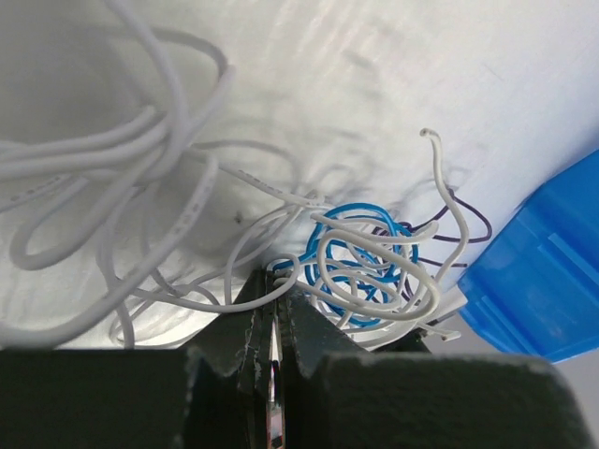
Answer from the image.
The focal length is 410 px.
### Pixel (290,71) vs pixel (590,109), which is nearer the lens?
pixel (290,71)

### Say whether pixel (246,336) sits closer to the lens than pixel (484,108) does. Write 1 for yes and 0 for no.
1

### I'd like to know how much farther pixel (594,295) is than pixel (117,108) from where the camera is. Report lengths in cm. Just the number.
22.8

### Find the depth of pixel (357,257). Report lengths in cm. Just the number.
16.4

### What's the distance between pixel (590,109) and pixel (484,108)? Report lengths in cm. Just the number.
11.8

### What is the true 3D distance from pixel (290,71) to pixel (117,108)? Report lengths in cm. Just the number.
3.8

